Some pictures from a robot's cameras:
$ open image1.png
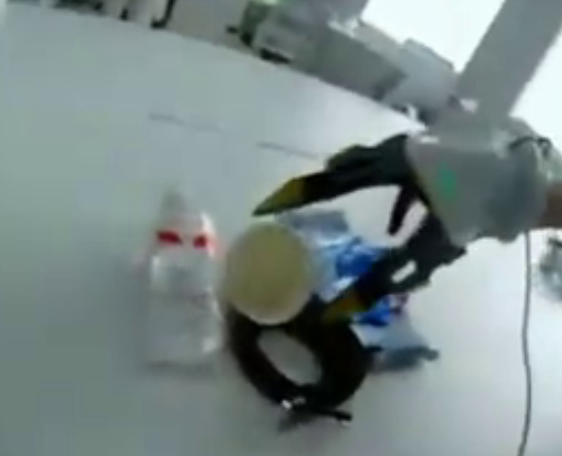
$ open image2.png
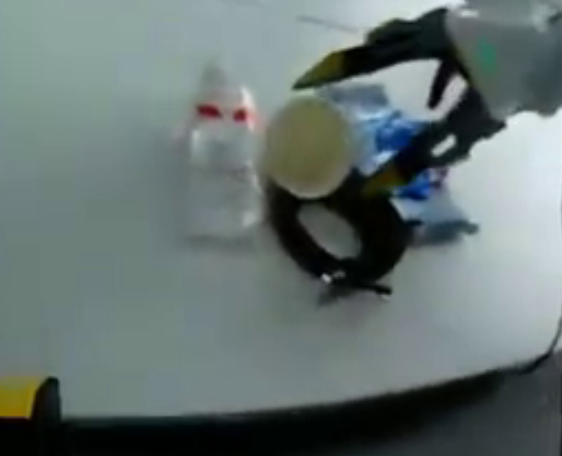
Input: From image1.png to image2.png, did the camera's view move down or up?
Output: Down.
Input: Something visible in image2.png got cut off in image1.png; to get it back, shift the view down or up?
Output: Down.
